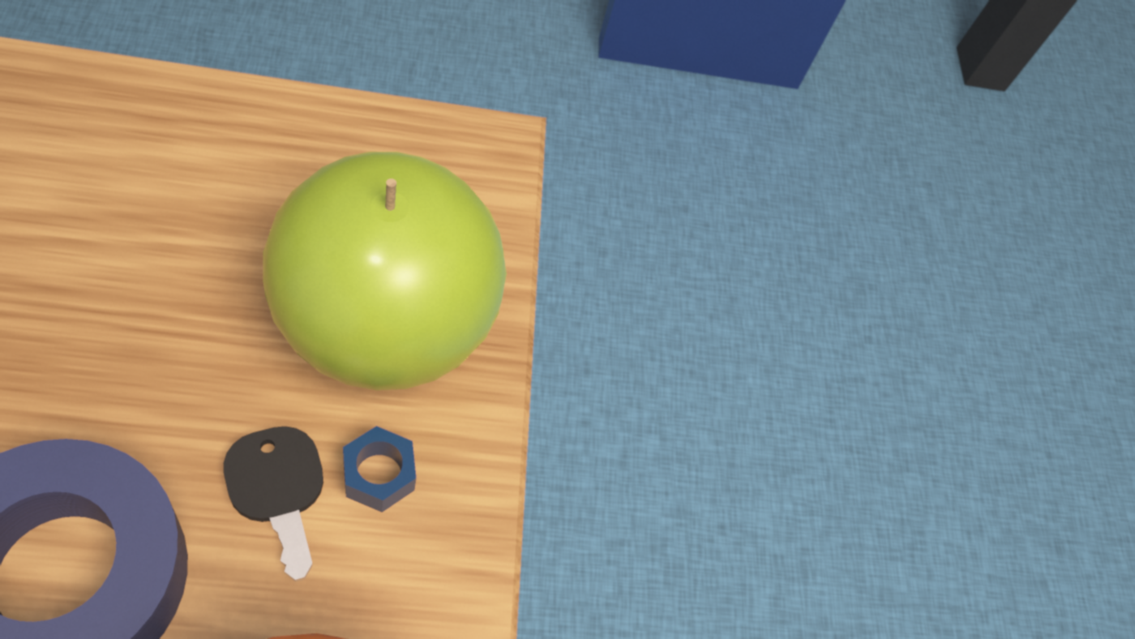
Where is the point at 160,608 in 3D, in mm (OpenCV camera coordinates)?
(-99, 70, 248)

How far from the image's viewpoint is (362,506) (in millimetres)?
286

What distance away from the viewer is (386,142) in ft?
1.15

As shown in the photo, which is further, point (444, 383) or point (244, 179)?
point (244, 179)

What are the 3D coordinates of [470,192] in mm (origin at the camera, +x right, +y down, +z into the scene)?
(-27, -35, 282)

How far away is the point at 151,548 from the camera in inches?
9.90

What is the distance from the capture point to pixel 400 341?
0.862ft

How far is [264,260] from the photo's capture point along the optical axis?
276 millimetres

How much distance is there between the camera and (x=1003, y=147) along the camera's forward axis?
1.68 m

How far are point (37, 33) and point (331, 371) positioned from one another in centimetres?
142.0

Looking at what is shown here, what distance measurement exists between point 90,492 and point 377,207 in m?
0.10

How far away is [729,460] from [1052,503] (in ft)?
1.47

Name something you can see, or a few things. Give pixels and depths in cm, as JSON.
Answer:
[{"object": "key", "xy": [276, 487], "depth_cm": 28.1}]

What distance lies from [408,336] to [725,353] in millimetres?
1152

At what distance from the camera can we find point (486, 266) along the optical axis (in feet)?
0.89

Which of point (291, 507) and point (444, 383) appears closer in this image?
point (291, 507)

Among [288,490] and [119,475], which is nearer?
[119,475]

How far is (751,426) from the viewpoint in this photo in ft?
4.38
